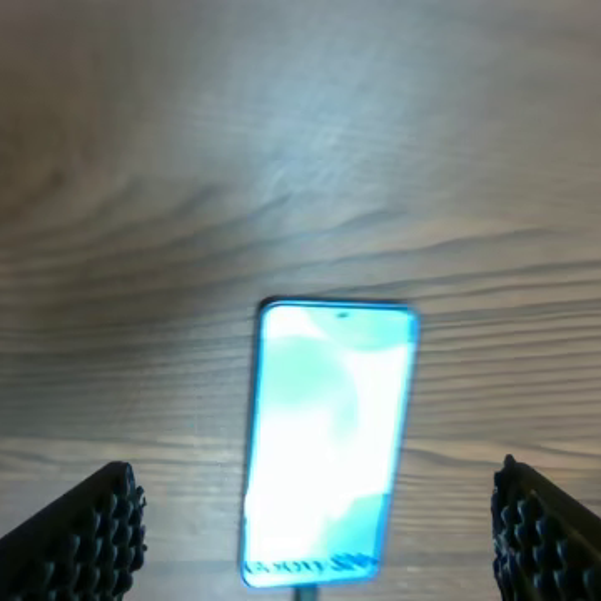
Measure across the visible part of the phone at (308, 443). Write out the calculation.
Actual size ≈ 7.5 cm
Opposite edges: (251, 439), (398, 450)
Apparent size = √((398 − 251)² + (450 − 439)²) = 147 px
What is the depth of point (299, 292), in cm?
24.9
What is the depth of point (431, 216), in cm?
25.1
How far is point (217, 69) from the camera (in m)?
0.216
